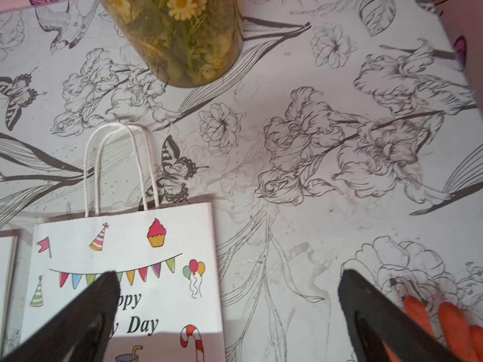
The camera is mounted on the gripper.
### how far do the fingers have to go forward to get to the bag near (157, 245)
Measure in cm.
12.2 centimeters

